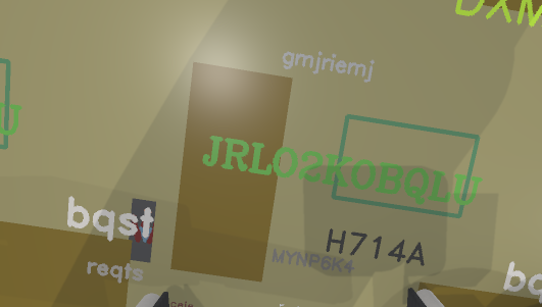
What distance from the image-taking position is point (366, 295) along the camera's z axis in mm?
141

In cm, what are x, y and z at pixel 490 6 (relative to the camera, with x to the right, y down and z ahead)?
(9.1, -6.0, 13.3)

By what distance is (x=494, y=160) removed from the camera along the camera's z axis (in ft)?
0.445

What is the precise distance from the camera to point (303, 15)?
0.138 metres

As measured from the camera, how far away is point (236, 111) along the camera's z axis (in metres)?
0.141

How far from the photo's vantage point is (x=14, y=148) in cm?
14.7

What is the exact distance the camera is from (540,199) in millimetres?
135

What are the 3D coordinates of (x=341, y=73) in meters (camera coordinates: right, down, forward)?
(0.031, -0.033, 0.138)

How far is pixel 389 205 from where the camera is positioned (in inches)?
5.47

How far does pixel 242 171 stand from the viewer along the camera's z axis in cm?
14.2

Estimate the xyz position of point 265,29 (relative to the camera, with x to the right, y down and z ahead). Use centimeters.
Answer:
(-0.1, -5.1, 13.9)

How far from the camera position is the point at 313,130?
0.458 feet
